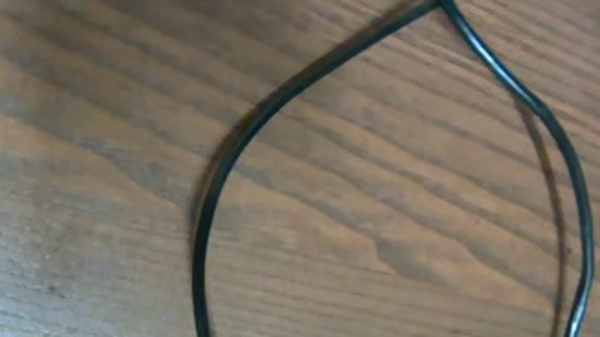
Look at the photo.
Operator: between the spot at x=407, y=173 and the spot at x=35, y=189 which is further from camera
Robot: Farther: the spot at x=407, y=173
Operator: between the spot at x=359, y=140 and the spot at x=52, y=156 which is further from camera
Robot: Farther: the spot at x=359, y=140
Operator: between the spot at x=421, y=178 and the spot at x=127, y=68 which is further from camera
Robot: Farther: the spot at x=421, y=178
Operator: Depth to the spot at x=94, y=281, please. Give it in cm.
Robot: About 19.3 centimetres from the camera.
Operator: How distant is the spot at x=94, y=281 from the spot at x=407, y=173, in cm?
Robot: Roughly 12.9 centimetres.
